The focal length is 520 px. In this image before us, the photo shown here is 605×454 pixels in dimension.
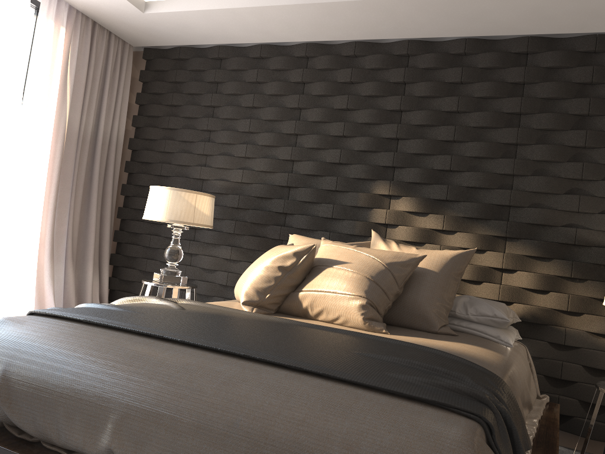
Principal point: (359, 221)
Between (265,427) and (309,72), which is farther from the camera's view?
(309,72)

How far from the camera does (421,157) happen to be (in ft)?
11.6

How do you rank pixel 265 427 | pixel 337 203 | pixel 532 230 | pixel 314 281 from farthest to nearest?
1. pixel 337 203
2. pixel 532 230
3. pixel 314 281
4. pixel 265 427

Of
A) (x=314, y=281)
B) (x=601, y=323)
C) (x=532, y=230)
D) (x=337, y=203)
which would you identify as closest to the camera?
(x=314, y=281)

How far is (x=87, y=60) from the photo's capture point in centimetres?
400

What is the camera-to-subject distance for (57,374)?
5.23ft

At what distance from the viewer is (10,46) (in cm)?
340

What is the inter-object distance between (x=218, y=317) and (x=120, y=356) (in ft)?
1.78

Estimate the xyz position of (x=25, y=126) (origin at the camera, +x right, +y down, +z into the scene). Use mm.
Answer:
(-2305, -654, 3582)

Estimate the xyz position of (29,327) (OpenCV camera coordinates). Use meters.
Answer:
(-1.17, 0.38, 1.84)

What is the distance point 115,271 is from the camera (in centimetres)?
440

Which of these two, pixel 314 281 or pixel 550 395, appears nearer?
pixel 314 281

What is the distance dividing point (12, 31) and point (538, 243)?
3.64 m

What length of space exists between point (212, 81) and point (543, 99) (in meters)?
2.56

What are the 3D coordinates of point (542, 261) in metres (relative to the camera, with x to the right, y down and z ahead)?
(1.12, 0.24, 3.18)

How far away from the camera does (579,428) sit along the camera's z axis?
9.82 ft

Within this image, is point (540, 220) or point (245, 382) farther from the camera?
point (540, 220)

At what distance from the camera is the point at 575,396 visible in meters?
3.03

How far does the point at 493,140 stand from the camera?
11.0ft

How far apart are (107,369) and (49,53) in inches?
122

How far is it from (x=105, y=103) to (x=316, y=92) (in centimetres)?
180

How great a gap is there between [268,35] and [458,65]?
144 cm

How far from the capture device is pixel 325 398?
1.41m
